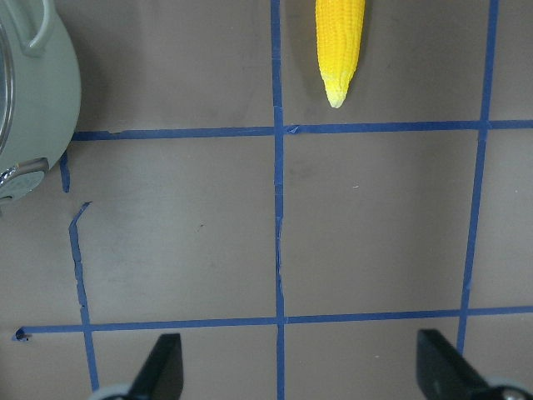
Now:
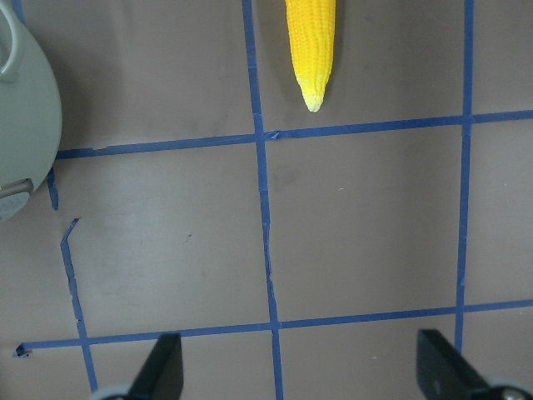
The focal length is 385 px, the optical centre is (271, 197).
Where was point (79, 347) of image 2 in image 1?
[81, 333]
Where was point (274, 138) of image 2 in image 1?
[293, 132]
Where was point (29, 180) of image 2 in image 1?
[45, 159]
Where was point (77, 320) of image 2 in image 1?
[81, 306]
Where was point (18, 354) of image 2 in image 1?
[18, 338]
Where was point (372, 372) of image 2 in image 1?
[374, 371]
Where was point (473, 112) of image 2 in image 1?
[490, 118]
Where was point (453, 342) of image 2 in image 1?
[455, 344]
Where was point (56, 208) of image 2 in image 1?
[67, 190]
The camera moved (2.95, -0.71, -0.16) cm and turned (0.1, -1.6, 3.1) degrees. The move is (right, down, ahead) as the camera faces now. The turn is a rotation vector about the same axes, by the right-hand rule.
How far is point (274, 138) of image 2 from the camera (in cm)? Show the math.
In image 1: (293, 132)
Lens distortion: small
With the camera's turn undone = (293, 132) rotated by (-0.1, 1.6, -3.1) degrees = (300, 131)
Disparity in x = 300 - 274 = 26 px
Pixels from centre = 300 - 271 = 29 px
Depth = (focal length * move right - pixels from centre * move ahead) / disparity = (385 * 2.95 - 29 * (-0.16)) / 26 = (1135.75 - (-4.64)) / 26 = 1140.39 / 26 = 43.9 cm
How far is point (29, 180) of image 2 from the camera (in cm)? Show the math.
In image 1: (45, 159)
Lens distortion: small
With the camera's turn undone = (45, 159) rotated by (-0.1, 1.6, -3.1) degrees = (58, 172)
Disparity in x = 58 - 29 = 29 px
Pixels from centre = 58 - 271 = -213 px
Depth = (focal length * move right - pixels from centre * move ahead) / disparity = (385 * 2.95 - (-213) * (-0.16)) / 29 = (1135.75 - 34.08) / 29 = 1101.67 / 29 = 38.0 cm
